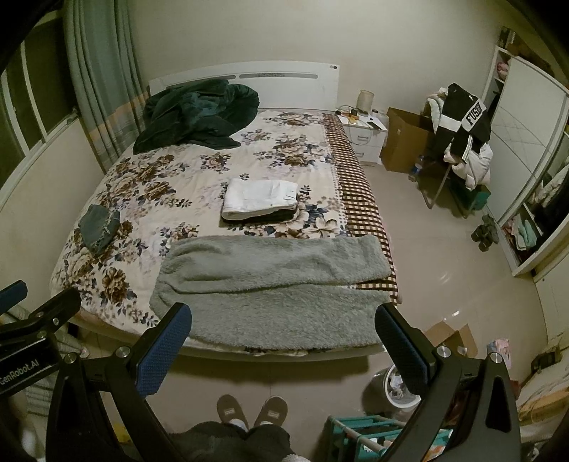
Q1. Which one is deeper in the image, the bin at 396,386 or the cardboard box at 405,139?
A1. the cardboard box

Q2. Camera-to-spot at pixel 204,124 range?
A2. 123.3 cm

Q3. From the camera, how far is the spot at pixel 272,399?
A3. 88.3 cm

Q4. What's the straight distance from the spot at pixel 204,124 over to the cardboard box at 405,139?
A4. 174.9 cm

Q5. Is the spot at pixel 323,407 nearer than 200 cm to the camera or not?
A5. yep

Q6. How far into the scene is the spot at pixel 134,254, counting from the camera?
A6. 80.1 cm

